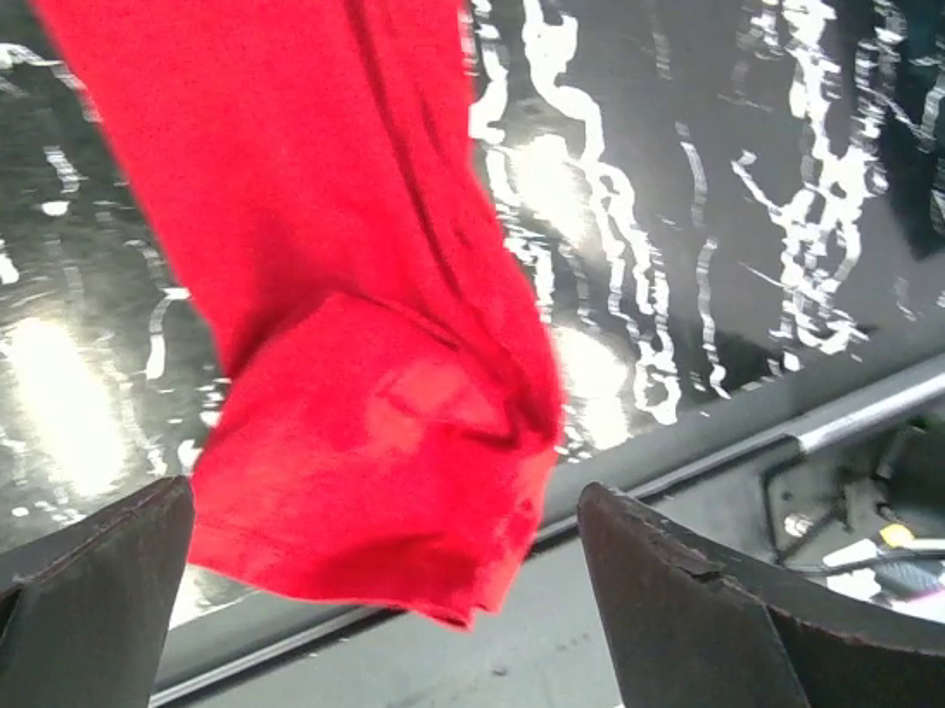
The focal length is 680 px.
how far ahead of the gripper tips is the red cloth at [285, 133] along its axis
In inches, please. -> 7.5 in.
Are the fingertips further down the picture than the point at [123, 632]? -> No.
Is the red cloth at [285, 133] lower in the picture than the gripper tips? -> No.
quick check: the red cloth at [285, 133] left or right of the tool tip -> Left.
